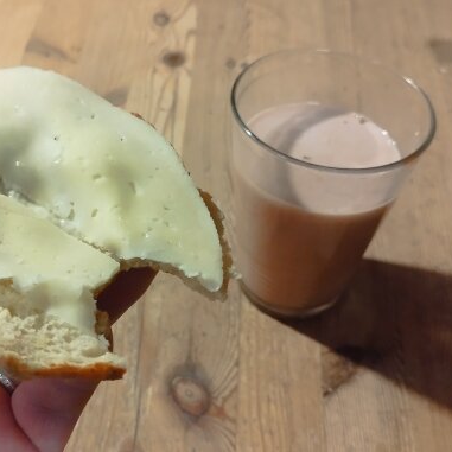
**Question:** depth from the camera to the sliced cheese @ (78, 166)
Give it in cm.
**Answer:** 29.7 cm

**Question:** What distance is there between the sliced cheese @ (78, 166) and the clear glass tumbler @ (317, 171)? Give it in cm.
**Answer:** 8.9 cm

